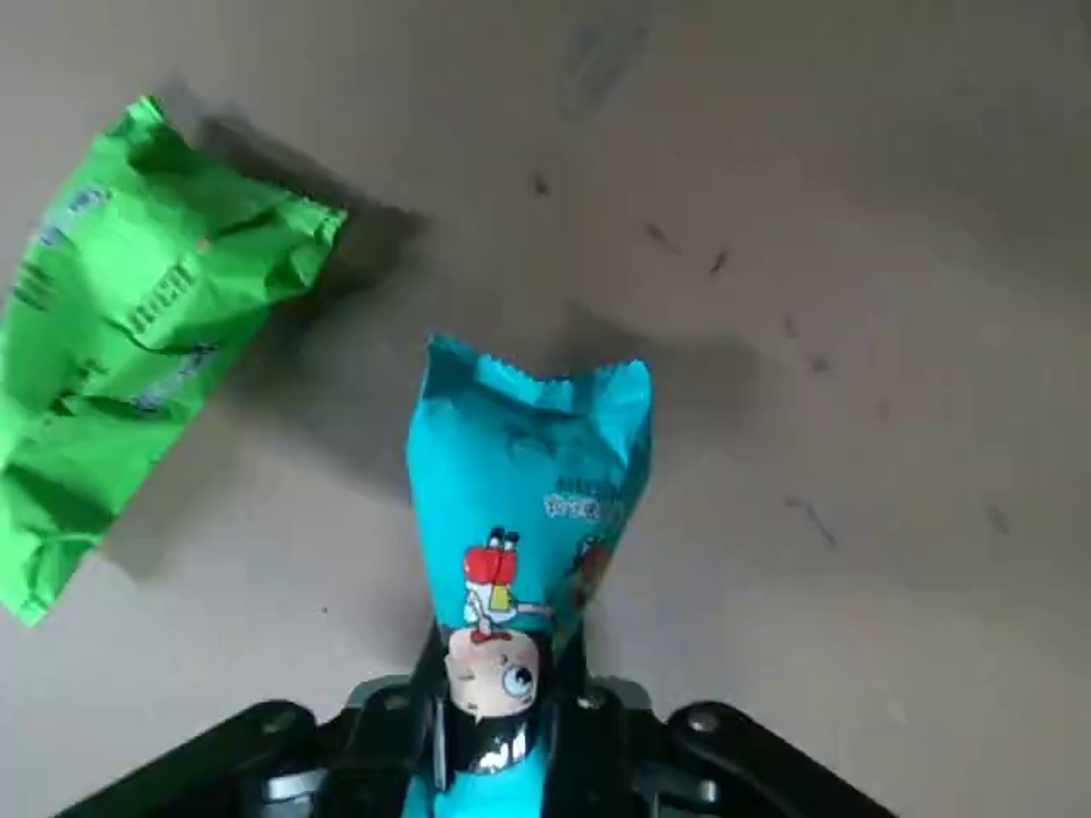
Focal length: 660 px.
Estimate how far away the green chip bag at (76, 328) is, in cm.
14.4
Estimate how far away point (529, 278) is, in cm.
18.5
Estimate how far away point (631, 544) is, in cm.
18.9
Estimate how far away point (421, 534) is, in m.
0.120
